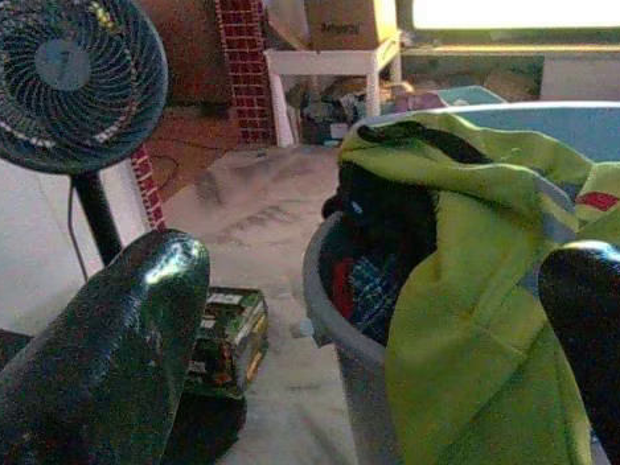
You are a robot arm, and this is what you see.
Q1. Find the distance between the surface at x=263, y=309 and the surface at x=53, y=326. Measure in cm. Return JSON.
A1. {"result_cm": 117.1}

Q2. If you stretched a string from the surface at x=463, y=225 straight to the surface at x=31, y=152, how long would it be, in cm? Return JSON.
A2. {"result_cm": 57.8}

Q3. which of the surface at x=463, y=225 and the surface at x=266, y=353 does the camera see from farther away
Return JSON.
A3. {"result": "surface at x=266, y=353"}

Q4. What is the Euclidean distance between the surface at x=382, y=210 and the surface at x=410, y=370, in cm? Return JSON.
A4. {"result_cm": 18.3}

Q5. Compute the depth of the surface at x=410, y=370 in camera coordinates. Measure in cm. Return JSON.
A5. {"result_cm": 32.3}

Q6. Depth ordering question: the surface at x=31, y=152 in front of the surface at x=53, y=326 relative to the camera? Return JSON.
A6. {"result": false}

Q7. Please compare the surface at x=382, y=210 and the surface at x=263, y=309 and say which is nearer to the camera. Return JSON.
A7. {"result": "surface at x=382, y=210"}

